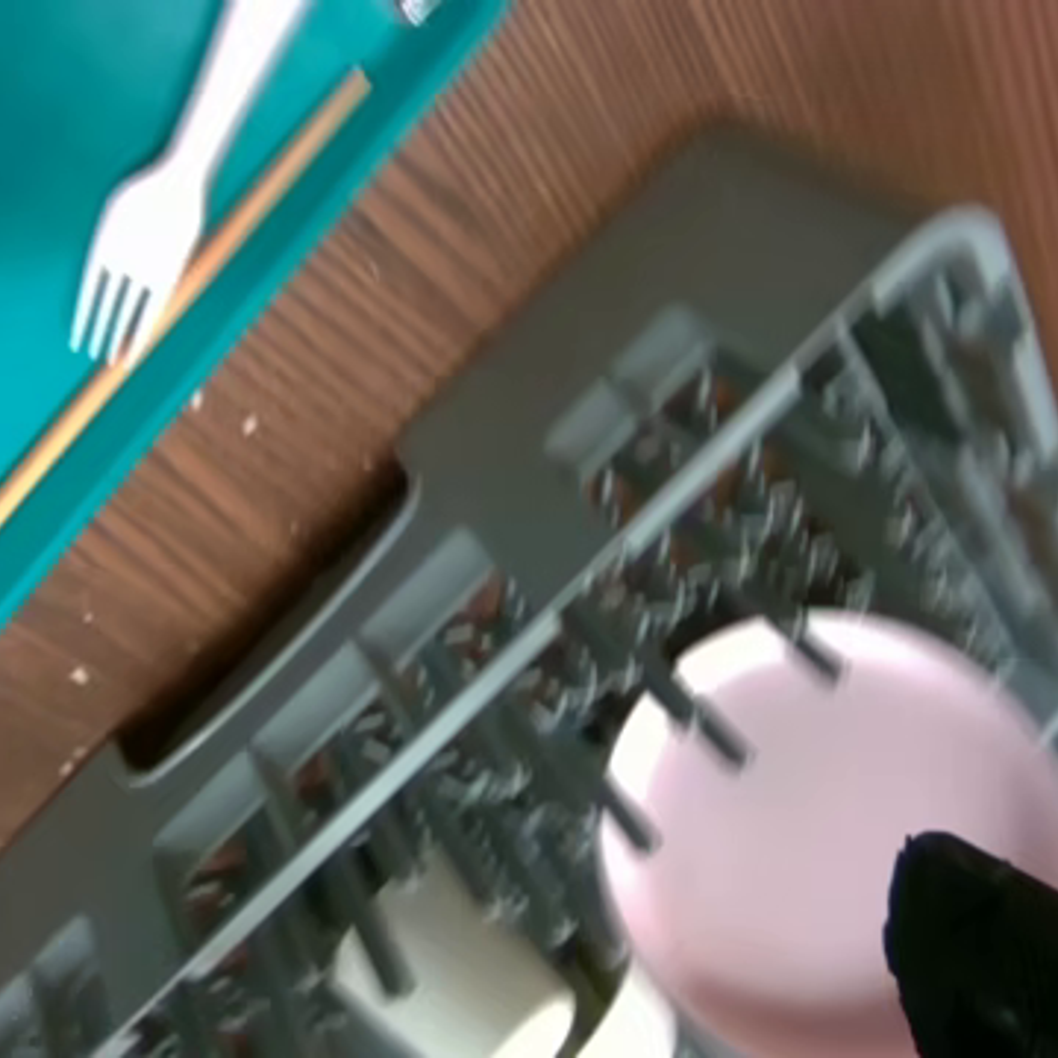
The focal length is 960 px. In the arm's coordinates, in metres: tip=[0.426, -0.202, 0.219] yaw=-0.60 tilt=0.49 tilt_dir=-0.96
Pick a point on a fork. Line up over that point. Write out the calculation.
Fork: pixel (151, 221)
Going straight down, the gripper lands at: (74, 223)
Gap right in the picture ≈ 0.019 m
Gap up in the picture ≈ 0.000 m
Picture right, in the arm's axes = (cos(yaw), sin(yaw)) = (cos(-0.60), sin(-0.60)) = (0.825, -0.565)
Picture up, in the arm's axes = (-sin(yaw), cos(yaw)) = (0.565, 0.825)
Move = gap right × picture right + gap up × picture up = 0.019 × (0.825, -0.565) + 0.000 × (0.565, 0.825) = (0.016, -0.011) m
Goal = tip + move = (0.426, -0.202) + (0.016, -0.011) = (0.442, -0.213) m
Length of the move = √(0.016² + (-0.011)²) = 0.019 m
Already lined up (within 0.02 m)? 0.019 < 0.02, so yes
